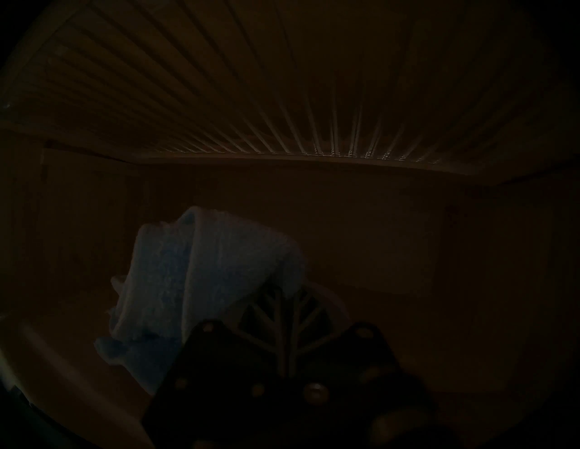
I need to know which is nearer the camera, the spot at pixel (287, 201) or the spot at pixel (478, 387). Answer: The spot at pixel (478, 387).
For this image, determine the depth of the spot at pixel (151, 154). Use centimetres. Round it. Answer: 26cm.
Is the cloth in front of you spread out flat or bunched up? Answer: It is bunched up.
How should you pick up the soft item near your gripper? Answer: Pinch a fold and lift gently
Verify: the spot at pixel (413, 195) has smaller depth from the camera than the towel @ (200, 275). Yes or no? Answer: No.
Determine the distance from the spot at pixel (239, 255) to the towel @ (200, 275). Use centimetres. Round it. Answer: 2cm.
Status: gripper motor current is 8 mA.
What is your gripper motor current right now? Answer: 8 mA
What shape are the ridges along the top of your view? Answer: Long, thin lines fanning outward
